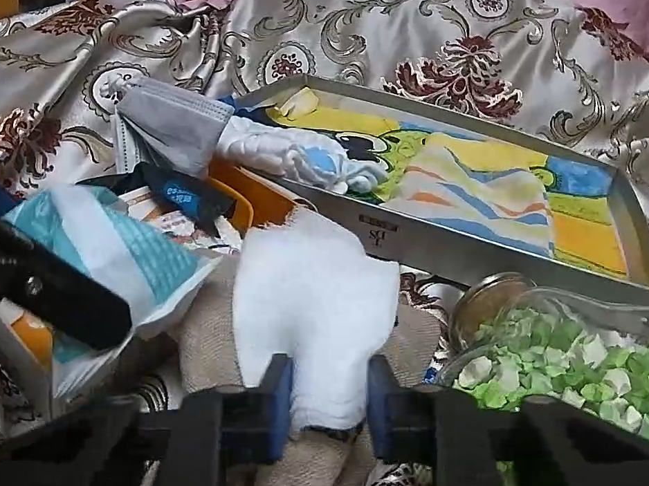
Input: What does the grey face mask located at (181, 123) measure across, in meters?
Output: 0.040 meters.
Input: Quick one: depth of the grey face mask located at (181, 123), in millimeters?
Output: 277 millimeters.
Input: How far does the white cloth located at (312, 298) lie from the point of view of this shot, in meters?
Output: 0.154 meters.
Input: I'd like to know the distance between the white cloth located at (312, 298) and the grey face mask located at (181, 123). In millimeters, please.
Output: 168 millimeters.
